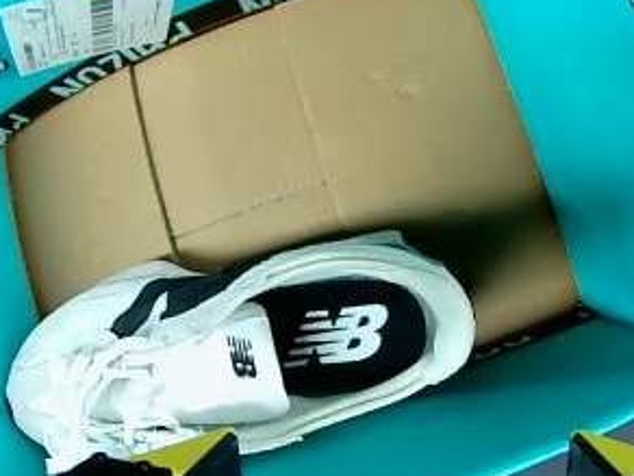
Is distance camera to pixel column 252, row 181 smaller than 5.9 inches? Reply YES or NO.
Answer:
NO
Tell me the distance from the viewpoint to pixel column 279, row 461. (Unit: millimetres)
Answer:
204 millimetres
